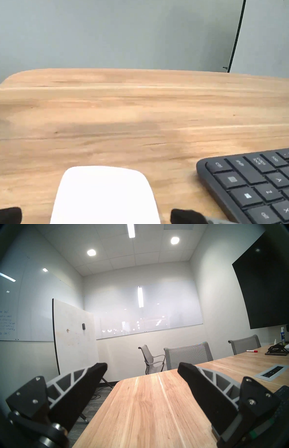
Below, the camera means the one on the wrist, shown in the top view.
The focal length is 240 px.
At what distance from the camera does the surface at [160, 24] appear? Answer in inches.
73.2 in.
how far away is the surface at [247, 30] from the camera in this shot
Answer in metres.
Approximately 1.834 m.
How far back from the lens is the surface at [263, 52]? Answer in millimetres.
Maybe 1951 mm.
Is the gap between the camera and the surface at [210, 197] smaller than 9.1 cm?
Nope.
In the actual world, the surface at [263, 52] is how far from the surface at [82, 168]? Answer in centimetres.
Estimated: 209.3 cm.
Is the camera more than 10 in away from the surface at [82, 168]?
Nope.
